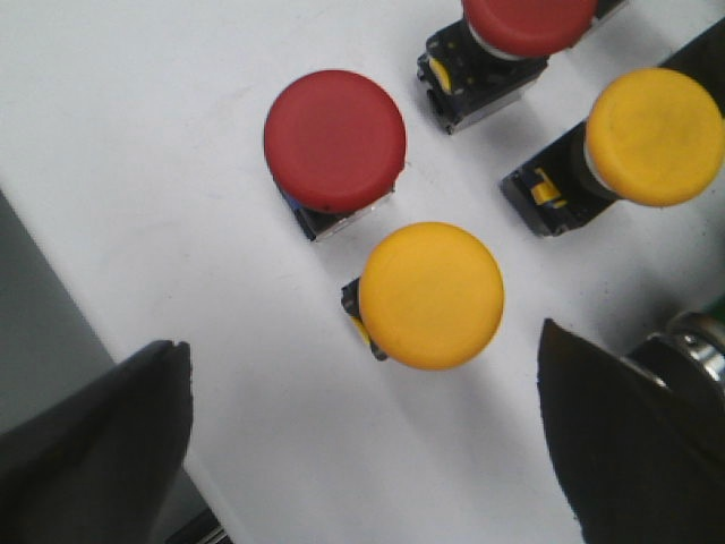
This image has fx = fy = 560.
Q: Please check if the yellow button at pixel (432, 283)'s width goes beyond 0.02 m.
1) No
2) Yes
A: 2
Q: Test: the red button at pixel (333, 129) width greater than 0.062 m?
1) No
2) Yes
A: 1
